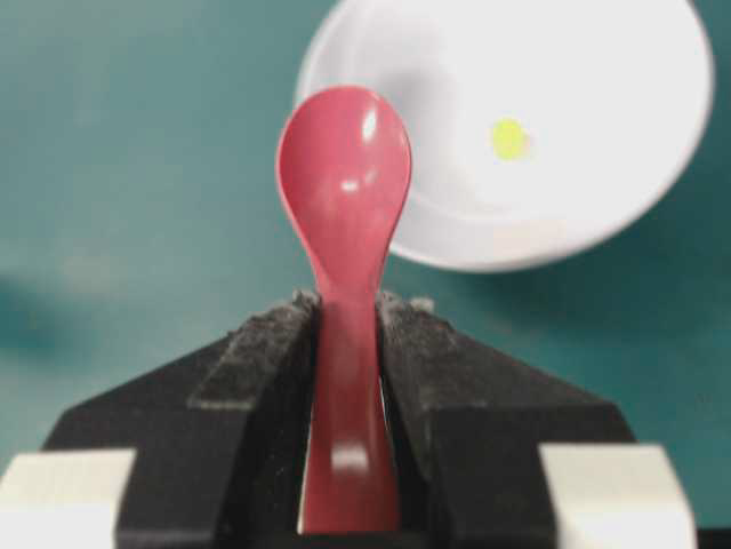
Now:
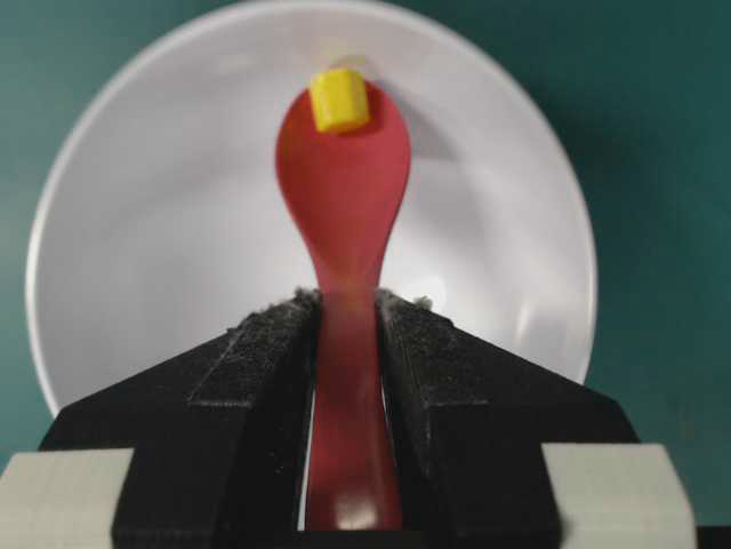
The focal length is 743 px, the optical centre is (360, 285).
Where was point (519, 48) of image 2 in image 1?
out of view
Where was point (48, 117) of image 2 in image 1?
[287, 51]
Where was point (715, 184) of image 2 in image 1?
out of view
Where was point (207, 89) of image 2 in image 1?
out of view
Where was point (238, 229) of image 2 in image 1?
[426, 98]
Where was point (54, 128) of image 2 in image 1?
[290, 58]
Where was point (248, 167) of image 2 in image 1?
[439, 47]
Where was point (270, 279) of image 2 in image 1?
[446, 138]
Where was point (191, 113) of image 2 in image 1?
out of view
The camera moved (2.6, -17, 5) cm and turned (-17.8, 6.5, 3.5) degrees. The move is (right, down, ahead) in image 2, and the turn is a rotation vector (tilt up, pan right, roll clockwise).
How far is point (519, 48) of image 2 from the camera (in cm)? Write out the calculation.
Match in image 1: out of view, so can't triangulate
Depth by eye ≈ 26.2 cm
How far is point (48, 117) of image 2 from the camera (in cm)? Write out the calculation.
Match in image 1: (287, 51)
Lens distortion: small
Corrected for the turn = (287, 51) rotated by (17.8, -6.5, -3.5) degrees = (155, -240)
Parallax in y = -240 - 117 = -357 px
Pixels from centre = -240 - 285 = -525 px
Depth = (focal length · move down - pixels from centre · move ahead) / parallax = (743 · (-17) - (-525) · 5) / (-357) = (-12631 - (-2625)) / (-357) = -10006 / (-357) = 28.0 cm
